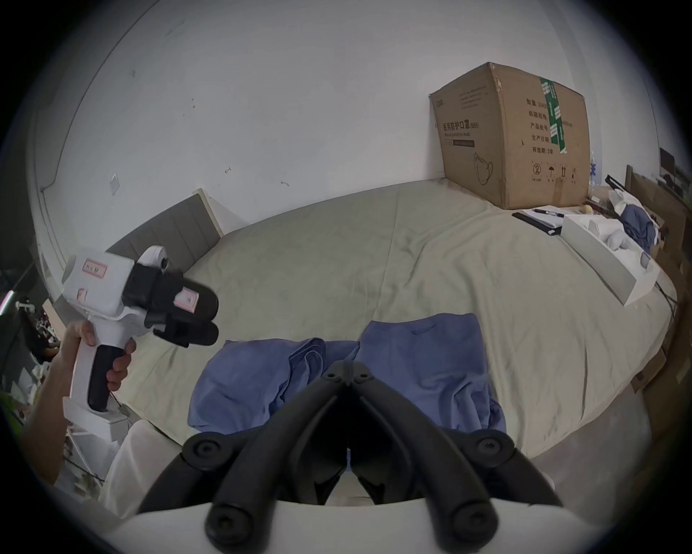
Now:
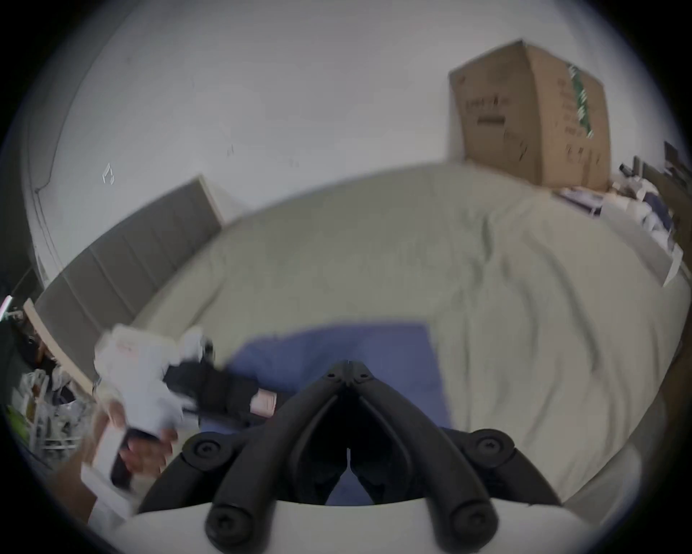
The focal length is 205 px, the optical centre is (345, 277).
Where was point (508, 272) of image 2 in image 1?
[421, 296]
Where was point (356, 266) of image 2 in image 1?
[311, 286]
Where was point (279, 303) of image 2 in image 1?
[254, 311]
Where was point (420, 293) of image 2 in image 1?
[347, 309]
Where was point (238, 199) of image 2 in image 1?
[235, 214]
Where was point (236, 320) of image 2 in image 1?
[224, 322]
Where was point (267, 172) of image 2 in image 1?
[260, 191]
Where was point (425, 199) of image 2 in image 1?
[385, 225]
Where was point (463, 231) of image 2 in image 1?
[401, 258]
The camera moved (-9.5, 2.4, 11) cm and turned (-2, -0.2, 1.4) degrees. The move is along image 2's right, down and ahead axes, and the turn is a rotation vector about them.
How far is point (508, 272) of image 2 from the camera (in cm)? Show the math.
In image 1: (421, 296)
Lens distortion: too large to triangulate
Estimated depth ≈ 23.0 cm
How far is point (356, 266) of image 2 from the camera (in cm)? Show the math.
In image 1: (311, 286)
Lens distortion: small
Without the rotation = (311, 286) rotated by (2, 0.2, -1.4) degrees = (312, 280)
Parallax in x = 312 - 356 = -44 px
Pixels from centre = 312 - 345 = -33 px
Depth = (focal length * move right - pixels from centre * move ahead) / parallax = (205 * (-9.5) - (-33) * 11) / (-44) = (-1947.5 - (-363)) / (-44) = -1584.5 / (-44) = 36.0 cm
